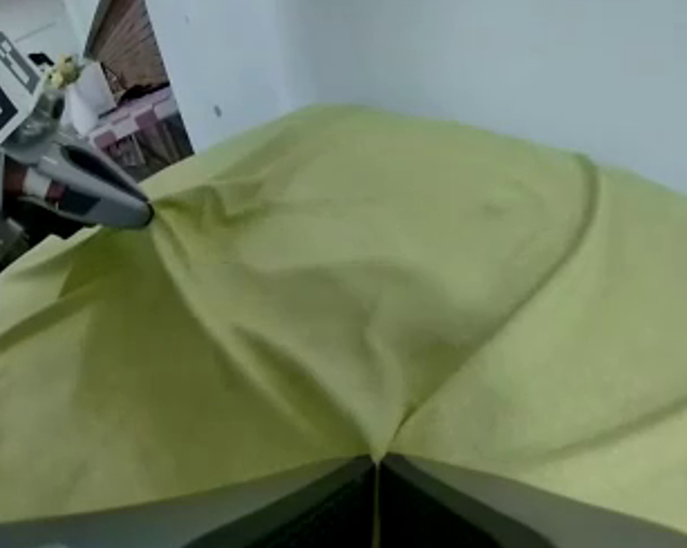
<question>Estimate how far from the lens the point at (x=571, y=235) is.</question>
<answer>234 mm.</answer>
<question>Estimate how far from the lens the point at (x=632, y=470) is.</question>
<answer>111 mm.</answer>
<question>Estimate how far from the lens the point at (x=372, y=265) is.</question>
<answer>250 mm.</answer>
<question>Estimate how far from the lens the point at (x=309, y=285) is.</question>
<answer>247 mm.</answer>
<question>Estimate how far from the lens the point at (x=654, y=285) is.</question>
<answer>182 mm.</answer>
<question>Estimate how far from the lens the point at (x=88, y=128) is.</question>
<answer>1281 mm.</answer>
